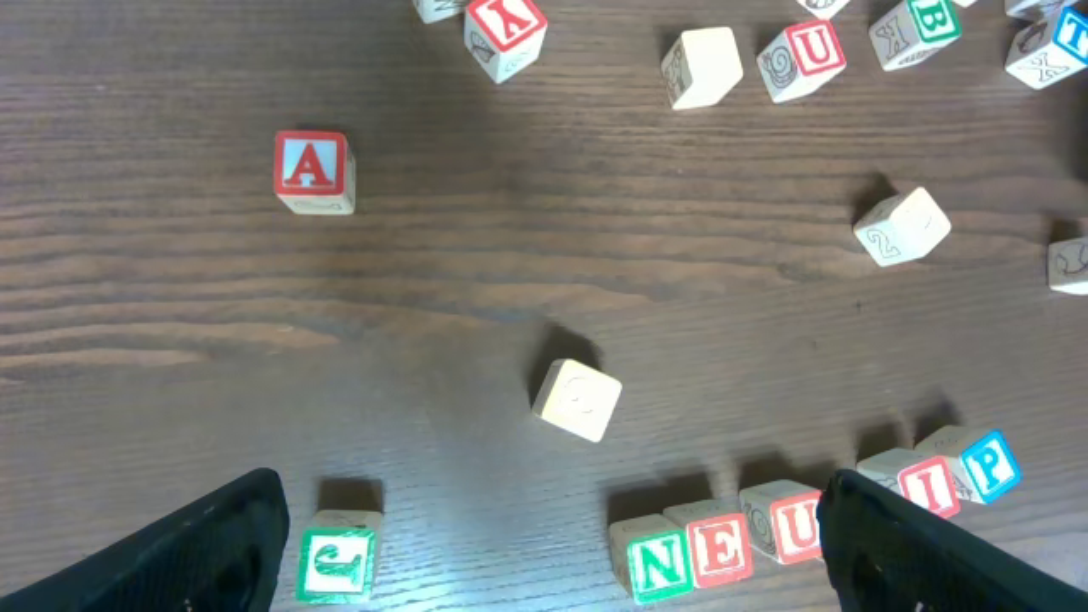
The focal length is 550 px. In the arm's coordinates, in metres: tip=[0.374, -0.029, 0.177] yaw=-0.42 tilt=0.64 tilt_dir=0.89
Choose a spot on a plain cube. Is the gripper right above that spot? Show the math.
Plain cube: at (578, 400)
Going straight down, the gripper lands at: (473, 430)
Offset right in the image ≈ 0.045 m
Offset up in the image ≈ 0.016 m
Image right, in the arm's axes = (cos(yaw), sin(yaw)) = (cos(-0.42), sin(-0.42)) = (0.913, -0.408)
Image up, in the arm's axes = (-sin(yaw), cos(yaw)) = (0.408, 0.913)
Move = offset right · image right + offset up · image up = 0.045 · (0.913, -0.408) + 0.016 · (0.408, 0.913) = (0.048, -0.004) m
New position = tip + move = (0.374, -0.029) + (0.048, -0.004) = (0.422, -0.033) m
Distance to move = √(0.048² + (-0.004)²) = 0.048 m
Lined up (within 0.02 m)? 0.048 ≥ 0.02, so no
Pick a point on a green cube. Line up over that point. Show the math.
Green cube: at (337, 561)
Going straight down, the gripper lands at: (473, 430)
Offset right in the image ≈ -0.057 m
Offset up in the image ≈ -0.053 m
Image right, in the arm's axes = (cos(yaw), sin(yaw)) = (cos(-0.42), sin(-0.42)) = (0.913, -0.408)
Image up, in the arm's axes = (-sin(yaw), cos(yaw)) = (0.408, 0.913)
Move = offset right · image right + offset up · image up = -0.057 · (0.913, -0.408) + (-0.053) · (0.408, 0.913) = (-0.074, -0.025) m
New position = tip + move = (0.374, -0.029) + (-0.074, -0.025) = (0.300, -0.054) m
Distance to move = √((-0.074)² + (-0.025)²) = 0.078 m
Lined up already (within 0.02 m)? 0.078 ≥ 0.02, so no
